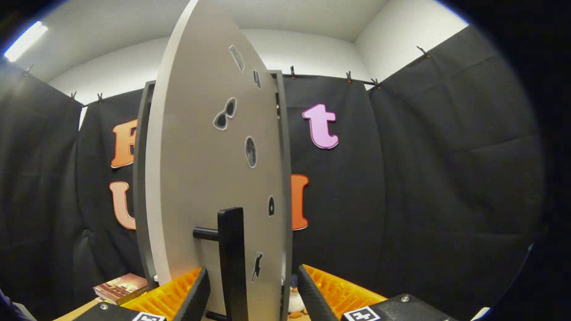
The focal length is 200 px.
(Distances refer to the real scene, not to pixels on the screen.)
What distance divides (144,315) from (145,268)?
47.6cm

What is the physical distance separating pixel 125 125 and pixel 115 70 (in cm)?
79.6

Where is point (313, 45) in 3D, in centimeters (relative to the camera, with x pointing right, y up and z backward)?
(30.4, 120.0, -153.9)

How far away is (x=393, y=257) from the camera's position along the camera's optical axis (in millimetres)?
879

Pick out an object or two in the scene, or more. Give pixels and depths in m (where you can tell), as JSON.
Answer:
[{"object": "shoe cabinet door", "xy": [213, 202]}, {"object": "book", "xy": [122, 287], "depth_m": 0.457}]

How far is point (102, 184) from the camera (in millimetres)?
784

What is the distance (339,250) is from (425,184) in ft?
1.95

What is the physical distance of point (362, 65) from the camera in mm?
1567

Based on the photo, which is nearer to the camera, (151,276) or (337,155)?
(151,276)

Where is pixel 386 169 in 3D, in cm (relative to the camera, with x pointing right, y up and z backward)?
(58.3, -3.9, -105.9)

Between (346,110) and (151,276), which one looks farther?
(346,110)

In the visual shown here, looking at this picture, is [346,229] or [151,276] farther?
[346,229]

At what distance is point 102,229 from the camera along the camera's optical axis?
0.73 m

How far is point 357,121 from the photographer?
109.6 centimetres

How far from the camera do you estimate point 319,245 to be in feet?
3.15

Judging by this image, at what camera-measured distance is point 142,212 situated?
1.275 feet

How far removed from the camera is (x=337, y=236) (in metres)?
0.97

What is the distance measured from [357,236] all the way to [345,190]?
0.29m
